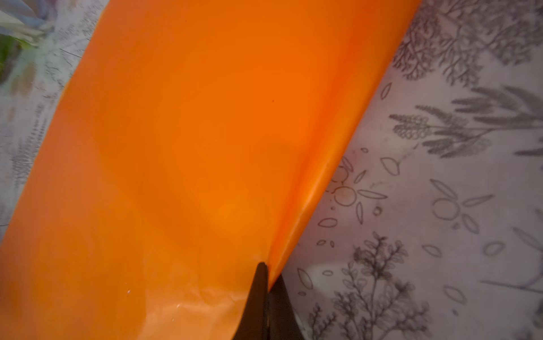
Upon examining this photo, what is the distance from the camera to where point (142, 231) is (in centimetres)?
12.2

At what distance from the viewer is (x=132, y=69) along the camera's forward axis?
149mm

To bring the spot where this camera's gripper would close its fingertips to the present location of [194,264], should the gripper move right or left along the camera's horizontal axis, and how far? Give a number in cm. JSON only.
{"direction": "left", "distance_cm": 4.1}

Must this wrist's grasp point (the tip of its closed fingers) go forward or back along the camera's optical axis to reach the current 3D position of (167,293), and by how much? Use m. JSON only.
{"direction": "forward", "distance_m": 0.018}

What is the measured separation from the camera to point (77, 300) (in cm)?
14.1

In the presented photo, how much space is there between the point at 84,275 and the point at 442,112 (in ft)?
0.783

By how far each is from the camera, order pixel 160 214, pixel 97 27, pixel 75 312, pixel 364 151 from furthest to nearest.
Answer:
pixel 97 27, pixel 75 312, pixel 160 214, pixel 364 151

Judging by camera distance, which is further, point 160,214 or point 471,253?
point 160,214

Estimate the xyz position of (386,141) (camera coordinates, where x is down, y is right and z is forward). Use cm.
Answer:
(-1.0, 5.3, 8.6)

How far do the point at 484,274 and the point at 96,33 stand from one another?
32.3 centimetres

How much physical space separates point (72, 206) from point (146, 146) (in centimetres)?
9.9

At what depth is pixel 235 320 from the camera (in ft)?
0.331

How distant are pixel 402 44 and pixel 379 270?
0.095m

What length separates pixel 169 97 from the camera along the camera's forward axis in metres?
0.126

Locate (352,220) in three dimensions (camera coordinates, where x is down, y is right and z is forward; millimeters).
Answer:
(23, 39, 88)

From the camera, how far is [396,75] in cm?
8.7

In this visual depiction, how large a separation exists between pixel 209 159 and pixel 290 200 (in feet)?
0.164

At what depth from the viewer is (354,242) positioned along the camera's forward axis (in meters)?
0.086

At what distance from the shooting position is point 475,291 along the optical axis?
7.0 centimetres

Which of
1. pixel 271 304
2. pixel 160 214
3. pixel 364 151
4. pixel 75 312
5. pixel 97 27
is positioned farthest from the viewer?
pixel 97 27

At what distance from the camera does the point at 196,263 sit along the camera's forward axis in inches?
4.29

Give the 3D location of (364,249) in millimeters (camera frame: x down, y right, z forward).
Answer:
(35, 43, 85)

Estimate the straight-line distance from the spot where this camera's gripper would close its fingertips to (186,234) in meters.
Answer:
0.051

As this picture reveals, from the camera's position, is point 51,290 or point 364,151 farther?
point 51,290

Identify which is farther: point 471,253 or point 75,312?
point 75,312

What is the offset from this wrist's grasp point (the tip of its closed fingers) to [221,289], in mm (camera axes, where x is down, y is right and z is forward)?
(13, -24, 11)
